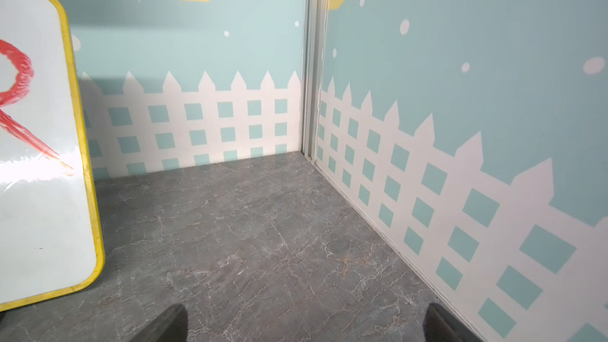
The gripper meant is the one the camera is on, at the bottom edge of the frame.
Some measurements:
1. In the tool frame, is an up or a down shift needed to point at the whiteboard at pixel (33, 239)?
Down
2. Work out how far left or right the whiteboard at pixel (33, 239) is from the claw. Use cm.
25.7 cm to the left
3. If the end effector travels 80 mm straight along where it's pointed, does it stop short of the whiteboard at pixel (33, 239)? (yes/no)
Yes
